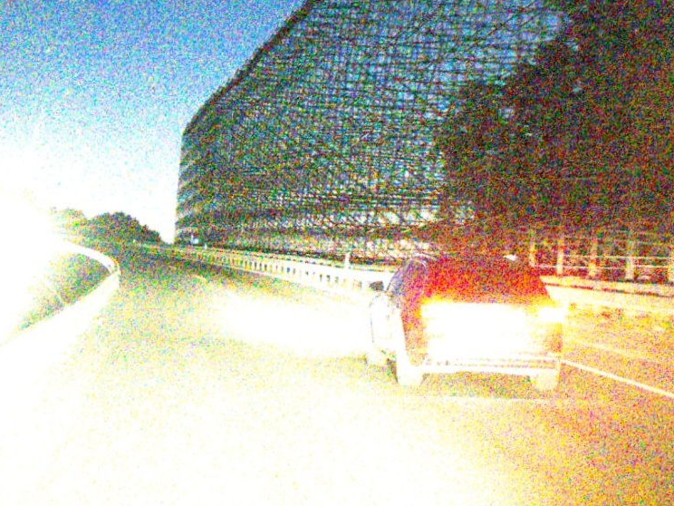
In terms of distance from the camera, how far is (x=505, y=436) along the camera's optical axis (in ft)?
41.3

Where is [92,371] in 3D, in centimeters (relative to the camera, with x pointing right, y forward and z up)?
(-290, 1727, -135)

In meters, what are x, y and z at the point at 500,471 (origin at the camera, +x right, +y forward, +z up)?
(1.15, 10.44, -1.47)

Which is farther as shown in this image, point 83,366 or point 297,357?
point 297,357

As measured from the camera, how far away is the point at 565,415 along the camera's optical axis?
1447 cm

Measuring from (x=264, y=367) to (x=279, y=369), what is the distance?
384 mm

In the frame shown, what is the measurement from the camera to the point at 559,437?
12.5 metres

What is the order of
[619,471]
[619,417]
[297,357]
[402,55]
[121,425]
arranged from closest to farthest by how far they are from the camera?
1. [619,471]
2. [121,425]
3. [619,417]
4. [297,357]
5. [402,55]

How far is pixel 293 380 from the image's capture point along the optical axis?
1681 centimetres

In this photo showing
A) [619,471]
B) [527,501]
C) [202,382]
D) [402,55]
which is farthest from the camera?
[402,55]

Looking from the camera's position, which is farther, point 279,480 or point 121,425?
point 121,425

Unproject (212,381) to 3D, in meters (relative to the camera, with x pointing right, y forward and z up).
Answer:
(-1.41, 16.50, -1.38)

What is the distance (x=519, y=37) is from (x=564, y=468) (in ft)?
145

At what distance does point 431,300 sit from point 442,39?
41.4m

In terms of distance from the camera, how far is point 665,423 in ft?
45.3

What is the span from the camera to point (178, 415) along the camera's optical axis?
13079mm

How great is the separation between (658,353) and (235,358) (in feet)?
23.8

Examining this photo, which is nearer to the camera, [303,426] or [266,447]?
[266,447]

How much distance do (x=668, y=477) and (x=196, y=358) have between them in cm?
973

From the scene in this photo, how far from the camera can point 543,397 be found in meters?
15.8

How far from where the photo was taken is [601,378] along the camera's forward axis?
18456mm

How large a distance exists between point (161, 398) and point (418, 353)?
9.28ft

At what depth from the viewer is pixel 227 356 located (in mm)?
19939
